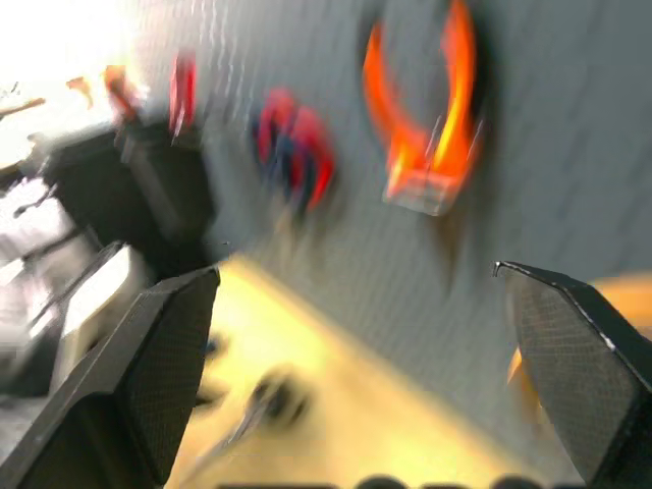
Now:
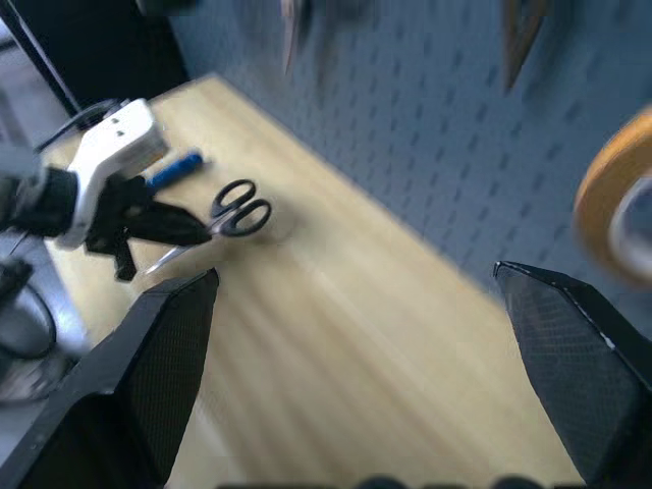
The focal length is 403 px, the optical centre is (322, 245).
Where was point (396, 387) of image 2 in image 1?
out of view
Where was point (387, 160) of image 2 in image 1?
[385, 322]
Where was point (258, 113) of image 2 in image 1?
[275, 281]
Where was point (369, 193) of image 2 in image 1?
[377, 350]
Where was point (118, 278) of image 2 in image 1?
hidden
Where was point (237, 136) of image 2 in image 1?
[257, 303]
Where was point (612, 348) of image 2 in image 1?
on the gripper
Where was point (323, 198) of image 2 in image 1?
[335, 358]
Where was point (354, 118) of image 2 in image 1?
[351, 287]
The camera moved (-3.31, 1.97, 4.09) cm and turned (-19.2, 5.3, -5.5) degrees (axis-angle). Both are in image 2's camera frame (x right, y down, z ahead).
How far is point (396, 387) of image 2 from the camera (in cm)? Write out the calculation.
Same point in image 1: out of view, so can't triangulate
Estimated depth: about 30.2 cm
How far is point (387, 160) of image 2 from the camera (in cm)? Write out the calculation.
Same point in image 1: (385, 322)
Lens distortion: small
With the camera's turn undone = (385, 322) rotated by (19.2, -5.3, 5.5) degrees = (346, 189)
Shift in x = 346 - 387 = -41 px
Pixels from centre = 346 - 322 = 24 px
Depth = (focal length * move right - pixels from centre * move ahead) / shift = (403 * (-3.31) - 24 * 4.09) / (-41) = (-1333.93 - 98.16) / (-41) = -1432.09 / (-41) = 34.9 cm
